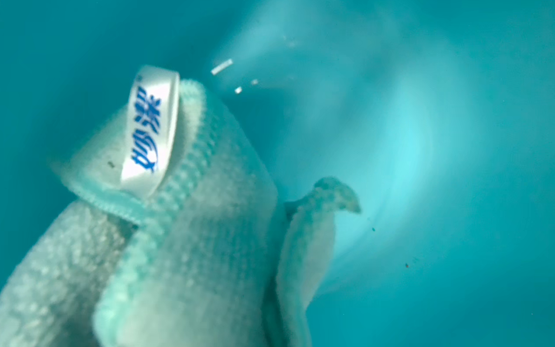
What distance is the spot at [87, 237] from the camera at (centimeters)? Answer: 7.2
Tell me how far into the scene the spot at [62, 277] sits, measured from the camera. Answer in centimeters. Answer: 6.8
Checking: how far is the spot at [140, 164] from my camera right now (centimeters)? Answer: 7.3
